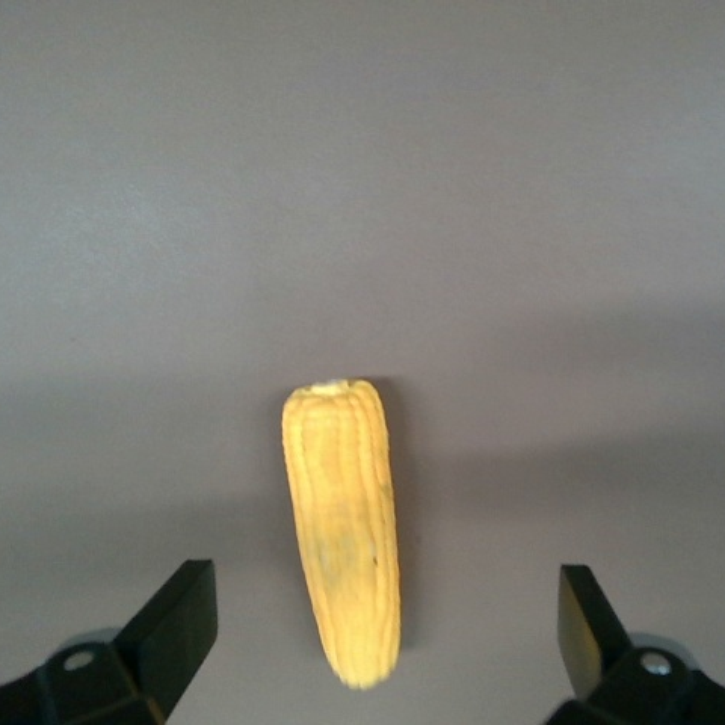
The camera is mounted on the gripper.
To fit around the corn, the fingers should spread 0.05 m.
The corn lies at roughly 0.26 m from the camera.
